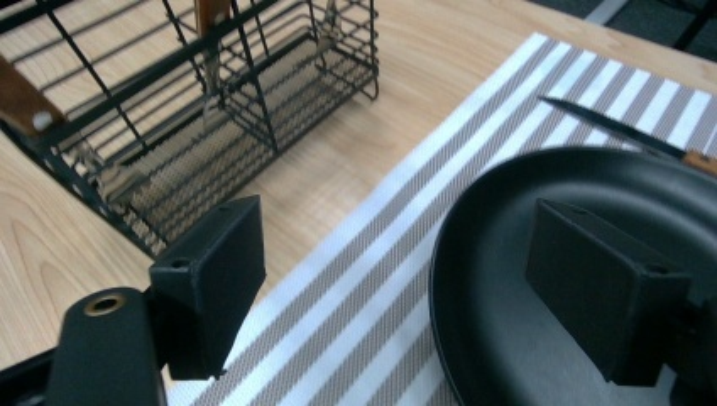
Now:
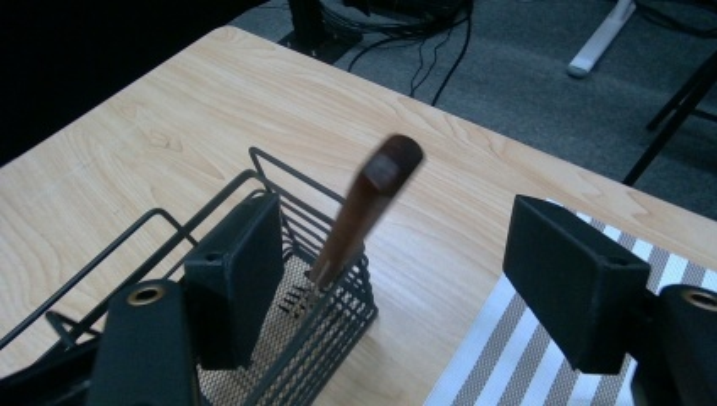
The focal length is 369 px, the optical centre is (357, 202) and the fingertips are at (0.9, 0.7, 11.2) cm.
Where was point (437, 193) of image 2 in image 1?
[435, 26]
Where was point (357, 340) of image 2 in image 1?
[343, 103]
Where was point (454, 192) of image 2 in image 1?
[452, 26]
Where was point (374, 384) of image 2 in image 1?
[371, 140]
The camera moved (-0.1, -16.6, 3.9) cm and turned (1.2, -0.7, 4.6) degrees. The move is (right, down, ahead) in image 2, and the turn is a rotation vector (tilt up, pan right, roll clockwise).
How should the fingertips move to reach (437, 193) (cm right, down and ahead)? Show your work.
Same point in image 1: (435, 26)
Lens distortion: small
With the camera's turn undone = (435, 26) rotated by (-1.2, 0.7, -4.6) degrees = (425, 29)
Disparity in y = 29 − 193 = -164 px
Pixels from centre = 29 − 202 = -173 px
Depth = (focal length × move down − pixels from centre × move ahead) ÷ disparity = (369 × (-16.6) − (-173) × 3.9) ÷ (-164) = (-6125.4 − (-674.7)) ÷ (-164) = -5450.7 ÷ (-164) = 33.2 cm
Right of the camera = (x − centre x) × depth ÷ focal length = (437 − 357) × 33.2 ÷ 369 = 7.2 cm
Down from the camera = (y − centre y) × depth ÷ focal length = (193 − 202) × 33.2 ÷ 369 = -0.8 cm
From the fingertips = (right, down, depth) − fingertips = (7.2, -0.8, 33.2) − (0.9, 0.7, 11.2) = (6.3, -1.5, 22.0) cm
Between the fingers? no
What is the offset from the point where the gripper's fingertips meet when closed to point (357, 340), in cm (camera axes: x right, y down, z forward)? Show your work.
Same point in image 1: (343, 103)
Lens distortion: small
With the camera's turn undone = (343, 103) rotated by (-1.2, 0.7, -4.6) degrees = (340, 113)
Disparity in y = 113 − 340 = -227 px
Pixels from centre = 113 − 202 = -89 px
Depth = (focal length × move down − pixels from centre × move ahead) ÷ disparity = (369 × (-16.6) − (-89) × 3.9) ÷ (-227) = (-6125.4 − (-347.1)) ÷ (-227) = -5778.3 ÷ (-227) = 25.5 cm
Right of the camera = (x − centre x) × depth ÷ focal length = (357 − 357) × 25.5 ÷ 369 = 0.0 cm
Down from the camera = (y − centre y) × depth ÷ focal length = (340 − 202) × 25.5 ÷ 369 = 9.5 cm
From the fingertips = (right, down, depth) − fingertips = (0.0, 9.5, 25.5) − (0.9, 0.7, 11.2) = (-0.9, 8.8, 14.3) cm
Between the fingers? no
